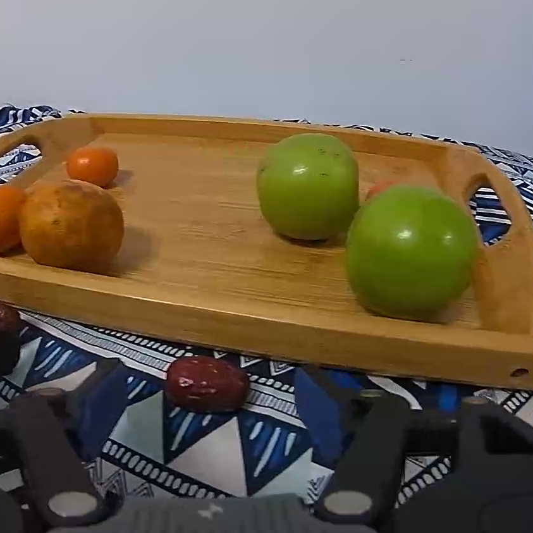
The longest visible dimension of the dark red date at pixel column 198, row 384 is 1.2 in.
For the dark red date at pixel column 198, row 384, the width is 0.8 in.
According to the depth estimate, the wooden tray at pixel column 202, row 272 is 9.3 in from the camera.
